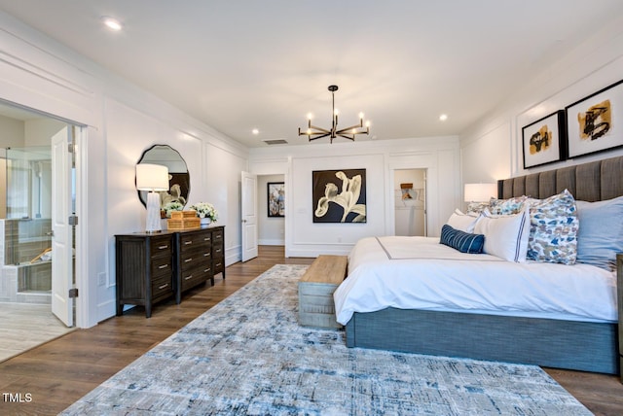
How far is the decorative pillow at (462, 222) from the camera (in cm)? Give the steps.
Opposite edges: (448, 218), (474, 226)
Actual size ≈ 32.7 cm
Size in the image = √((474 - 448)² + (226 - 218)²) = 27 px
Focal length ≈ 260 px
Depth = focal length × actual size / size in the image = 260 × 32.7 / 27 = 314.9 cm
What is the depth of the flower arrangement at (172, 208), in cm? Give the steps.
Opposite edges: (161, 217), (183, 204)
Actual size ≈ 35.4 cm
Size in the image = √((183 - 161)² + (217 - 204)²) = 26 px
Depth = focal length × actual size / size in the image = 260 × 35.4 / 26 = 354.0 cm
